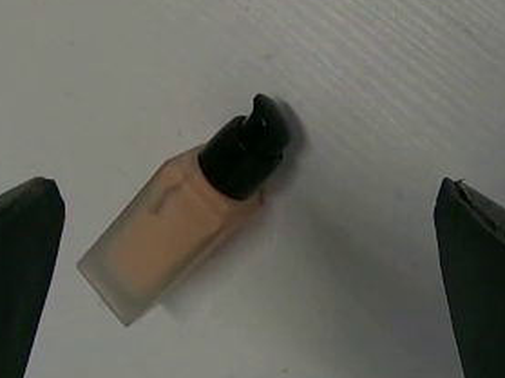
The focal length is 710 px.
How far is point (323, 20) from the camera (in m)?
0.241
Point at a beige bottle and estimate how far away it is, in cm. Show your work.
Pixel: (201, 192)
Endpoints: (159, 168), (223, 240)
Size in the image = sqrt((223 - 159)^2 + (240 - 168)^2) = 96 px
Real size ≈ 3.3 cm
Depth = focal length * real size / size in the image = 710 * 3.3 / 96 = 24.4 cm
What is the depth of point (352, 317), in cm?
25.8
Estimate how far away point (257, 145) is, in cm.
23.6
